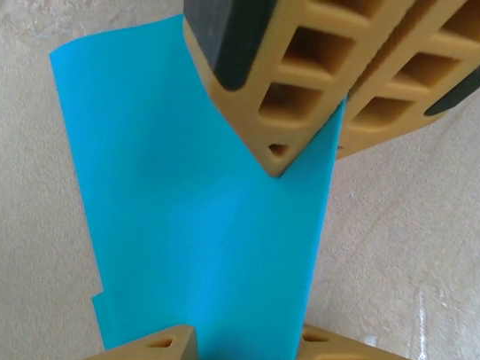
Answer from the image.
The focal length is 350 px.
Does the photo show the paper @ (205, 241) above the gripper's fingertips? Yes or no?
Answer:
yes
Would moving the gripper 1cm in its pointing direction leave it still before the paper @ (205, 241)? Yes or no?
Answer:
yes
